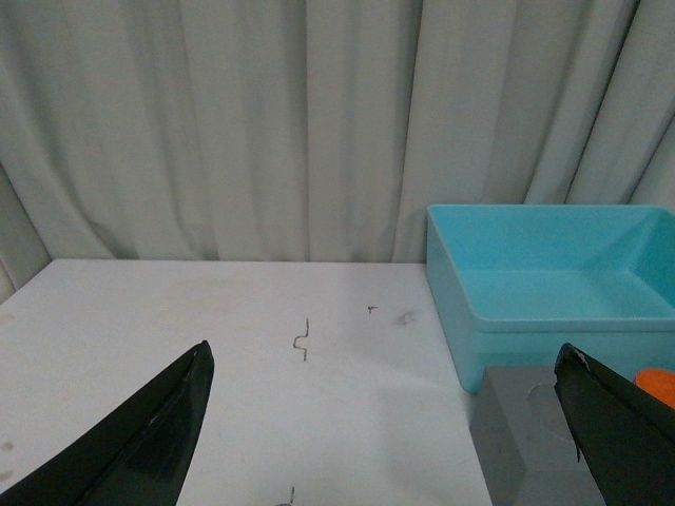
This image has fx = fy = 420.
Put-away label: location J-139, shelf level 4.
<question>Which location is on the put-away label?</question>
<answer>The label gives the location as J-139.</answer>
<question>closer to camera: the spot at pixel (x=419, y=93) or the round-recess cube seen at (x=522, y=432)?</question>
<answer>round-recess cube seen at (x=522, y=432)</answer>
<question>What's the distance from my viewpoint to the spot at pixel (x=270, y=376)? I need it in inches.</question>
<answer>17.1</answer>
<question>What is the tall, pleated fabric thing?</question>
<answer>Curtain</answer>
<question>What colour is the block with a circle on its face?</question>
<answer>The block is grey.</answer>
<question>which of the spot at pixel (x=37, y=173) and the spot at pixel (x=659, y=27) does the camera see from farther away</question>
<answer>spot at pixel (x=37, y=173)</answer>
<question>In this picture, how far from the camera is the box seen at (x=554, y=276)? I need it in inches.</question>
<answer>23.0</answer>
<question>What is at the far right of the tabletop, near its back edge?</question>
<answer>An open plastic bin</answer>
